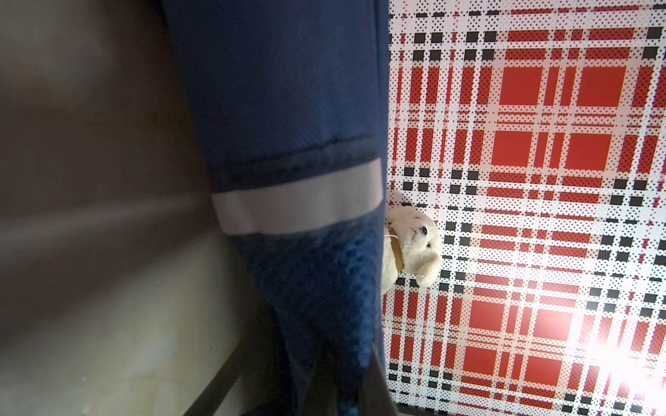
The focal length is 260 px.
Tell me whether the point at (434, 164) is closer to the camera than the point at (150, 392).
(1) Yes
(2) No
Answer: 2
Can you tell how far the point at (43, 117) is from the camera?
(1) 65 millimeters
(2) 231 millimeters
(3) 122 millimeters
Answer: 1
how far apart the point at (77, 146) and the point at (512, 397)
(1) 1389 millimeters
(2) 550 millimeters
(3) 346 millimeters
(4) 874 millimeters
Answer: 4
Going by depth from the camera, is the point at (512, 397) the nearer one relative to the point at (77, 146)?
(1) No
(2) Yes
Answer: 1
